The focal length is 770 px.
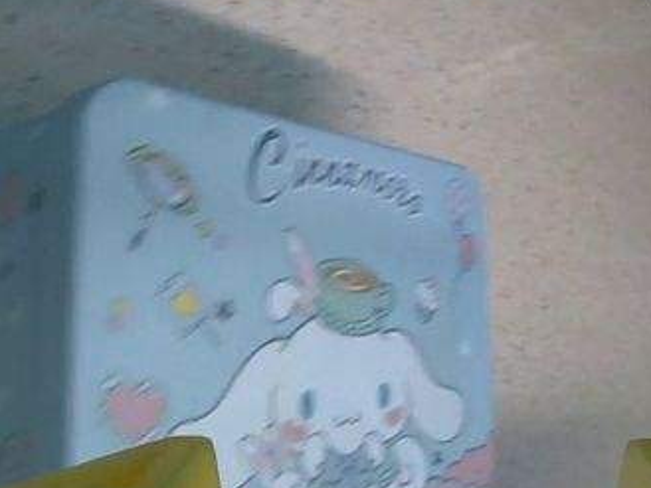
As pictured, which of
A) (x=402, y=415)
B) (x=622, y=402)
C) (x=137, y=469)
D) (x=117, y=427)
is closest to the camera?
(x=137, y=469)

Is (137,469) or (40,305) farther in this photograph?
(40,305)

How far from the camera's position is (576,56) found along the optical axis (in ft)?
1.92

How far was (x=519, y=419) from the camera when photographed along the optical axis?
1.507 ft

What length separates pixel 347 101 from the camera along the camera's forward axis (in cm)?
36.8

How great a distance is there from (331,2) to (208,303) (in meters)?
0.21

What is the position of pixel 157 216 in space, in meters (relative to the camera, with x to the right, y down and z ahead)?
(-0.041, -0.007, 0.194)

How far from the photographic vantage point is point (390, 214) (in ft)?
0.86

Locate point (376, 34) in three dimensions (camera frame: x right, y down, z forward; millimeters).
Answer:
(27, -108, 391)

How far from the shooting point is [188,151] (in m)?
0.20

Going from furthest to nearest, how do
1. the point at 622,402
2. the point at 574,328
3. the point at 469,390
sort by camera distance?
the point at 622,402
the point at 574,328
the point at 469,390

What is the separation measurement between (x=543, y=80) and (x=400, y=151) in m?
0.31

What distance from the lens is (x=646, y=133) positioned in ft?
2.24

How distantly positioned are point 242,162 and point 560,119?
1.289 ft

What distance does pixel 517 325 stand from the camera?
469 mm

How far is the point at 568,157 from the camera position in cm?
55.1

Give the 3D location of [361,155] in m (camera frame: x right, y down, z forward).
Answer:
(0.012, -0.029, 0.253)

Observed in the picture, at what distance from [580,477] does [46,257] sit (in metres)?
0.43

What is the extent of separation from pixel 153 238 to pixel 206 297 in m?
0.02

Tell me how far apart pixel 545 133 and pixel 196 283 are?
1.264ft

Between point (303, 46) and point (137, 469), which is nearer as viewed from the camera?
point (137, 469)

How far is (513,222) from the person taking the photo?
478mm
